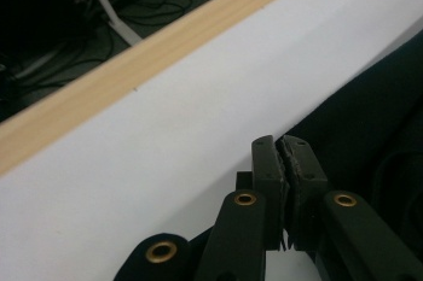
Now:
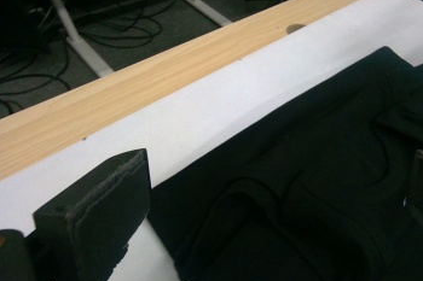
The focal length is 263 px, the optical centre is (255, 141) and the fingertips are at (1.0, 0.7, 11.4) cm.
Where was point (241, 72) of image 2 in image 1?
[264, 19]
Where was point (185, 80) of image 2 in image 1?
[215, 34]
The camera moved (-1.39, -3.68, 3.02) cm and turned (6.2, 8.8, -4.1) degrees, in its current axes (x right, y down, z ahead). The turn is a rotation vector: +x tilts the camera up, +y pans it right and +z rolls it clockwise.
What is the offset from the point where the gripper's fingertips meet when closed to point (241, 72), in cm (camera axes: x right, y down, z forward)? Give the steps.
Same point in image 1: (264, 19)
Lens distortion: small
Without the rotation = (264, 19) rotated by (-6.2, -8.8, 4.1) degrees = (231, 51)
Shift in y = 51 - 72 = -21 px
Pixels from centre = 51 - 141 = -90 px
Depth = (focal length · move down - pixels from centre · move ahead) / shift = (263 · (-3.68) - (-90) · 3.02) / (-21) = (-967.84 - (-271.8)) / (-21) = -696.04 / (-21) = 33.1 cm
Right of the camera = (x - centre x) · depth / focal length = (241 - 255) · 33.1 / 263 = -1.8 cm
Down from the camera = (y - centre y) · depth / focal length = (72 - 141) · 33.1 / 263 = -8.7 cm
Offset = (right, down, depth) - fingertips = (-1.8, -8.7, 33.1) - (1.0, 0.7, 11.4) = (-2.8, -9.4, 21.7) cm
If I closed now, would that point be between the fingertips? no
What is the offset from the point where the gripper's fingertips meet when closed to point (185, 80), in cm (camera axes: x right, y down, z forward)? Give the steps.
Same point in image 1: (215, 34)
Lens distortion: small
Without the rotation = (215, 34) rotated by (-6.2, -8.8, 4.1) degrees = (182, 59)
Shift in y = 59 - 80 = -21 px
Pixels from centre = 59 - 141 = -82 px
Depth = (focal length · move down - pixels from centre · move ahead) / shift = (263 · (-3.68) - (-82) · 3.02) / (-21) = (-967.84 - (-247.64)) / (-21) = -720.2 / (-21) = 34.3 cm
Right of the camera = (x - centre x) · depth / focal length = (185 - 255) · 34.3 / 263 = -9.1 cm
Down from the camera = (y - centre y) · depth / focal length = (80 - 141) · 34.3 / 263 = -8.0 cm
Offset = (right, down, depth) - fingertips = (-9.1, -8.0, 34.3) - (1.0, 0.7, 11.4) = (-10.1, -8.7, 22.9) cm
If I closed now, would that point be between the fingertips? no
